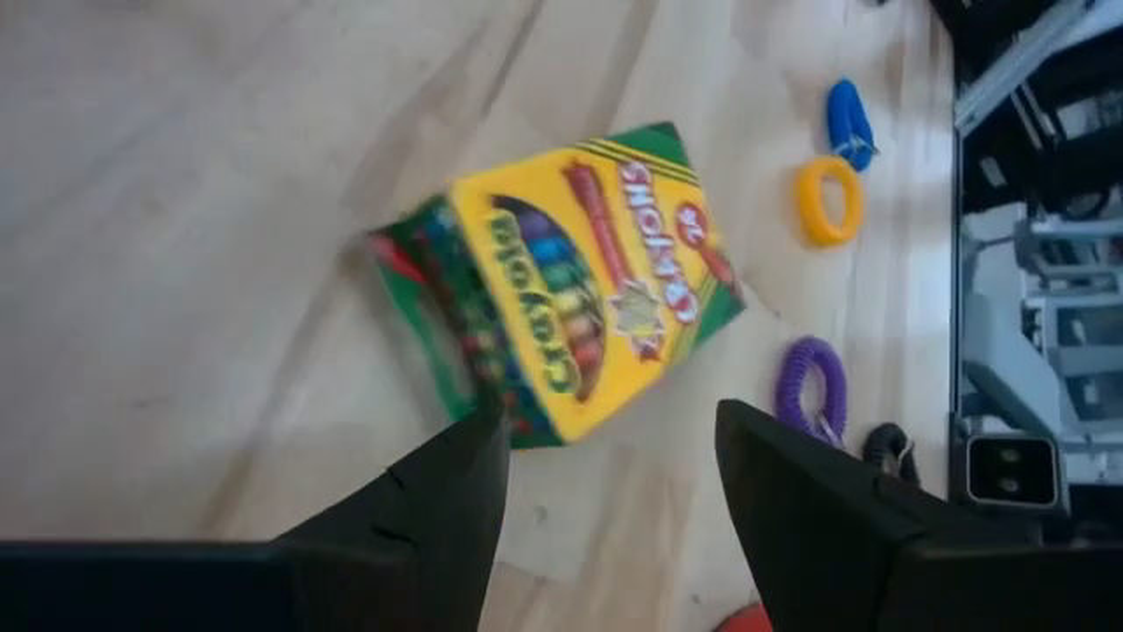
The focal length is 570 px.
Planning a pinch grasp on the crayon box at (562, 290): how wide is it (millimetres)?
73 millimetres, roughly.
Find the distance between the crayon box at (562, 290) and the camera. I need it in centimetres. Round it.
Estimated at 15 centimetres.
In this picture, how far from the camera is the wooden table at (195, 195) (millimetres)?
The wooden table at (195, 195) sits about 119 millimetres away.
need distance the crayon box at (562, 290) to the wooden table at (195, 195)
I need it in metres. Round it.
About 0.09 metres, straight-line.
